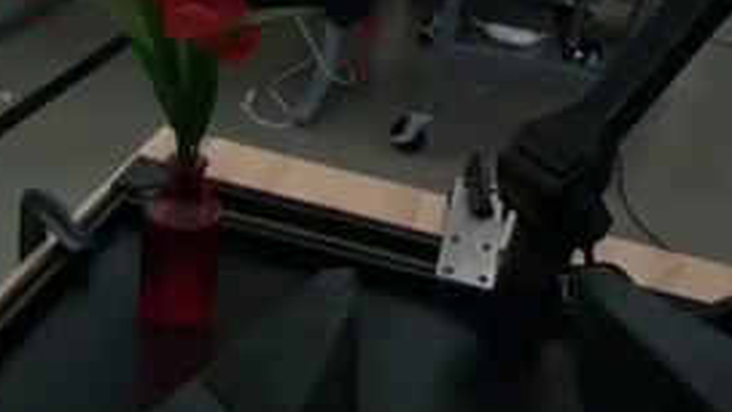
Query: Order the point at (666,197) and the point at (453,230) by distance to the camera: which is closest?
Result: point at (453,230)
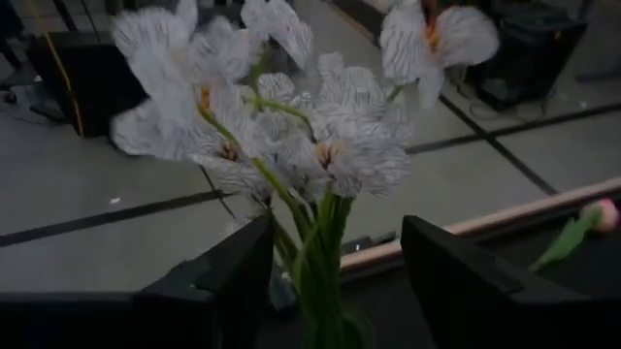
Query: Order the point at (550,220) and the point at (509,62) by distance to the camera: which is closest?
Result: point at (550,220)
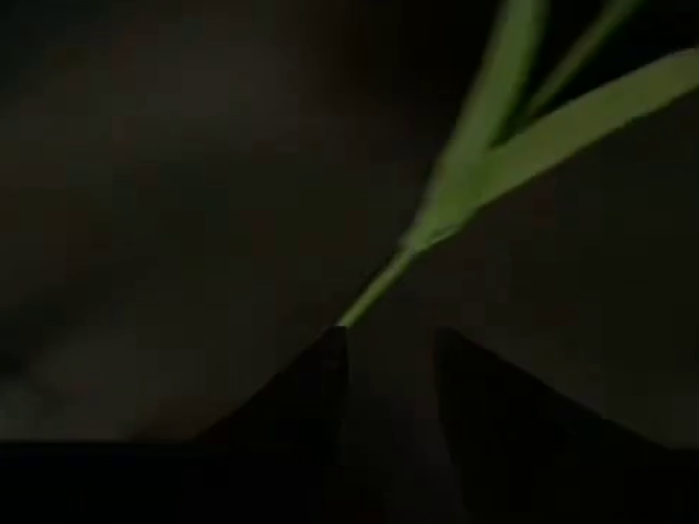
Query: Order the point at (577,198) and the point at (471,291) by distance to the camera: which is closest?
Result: point at (577,198)
